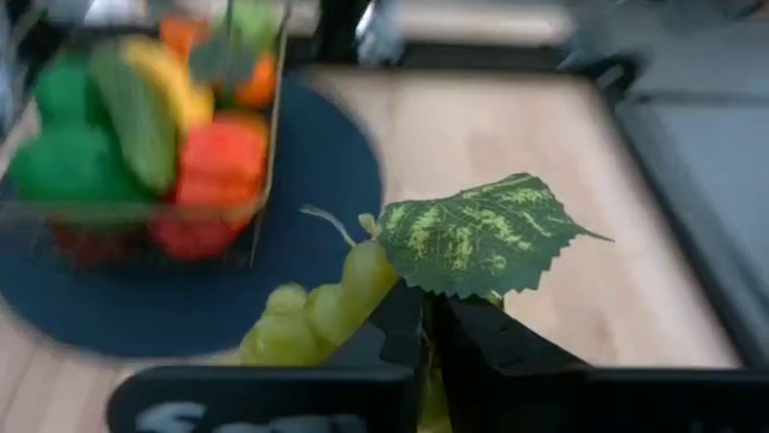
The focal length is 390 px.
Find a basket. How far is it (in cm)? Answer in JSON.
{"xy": [36, 236], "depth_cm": 34.9}
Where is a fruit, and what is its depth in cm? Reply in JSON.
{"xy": [142, 120], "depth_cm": 24.5}
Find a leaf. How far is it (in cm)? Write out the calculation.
Position in the image: (474, 242)
Edge pixels: (393, 263), (572, 220)
Span in pixels = √((572 − 393)² + (263 − 220)²) = 184 px
Actual span ≈ 4.5 cm
Depth = focal length × actual span ÷ span in pixels = 390 × 4.5 ÷ 184 = 9.5 cm
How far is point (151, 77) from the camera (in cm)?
28.1
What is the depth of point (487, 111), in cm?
50.5
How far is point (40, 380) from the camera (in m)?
0.29
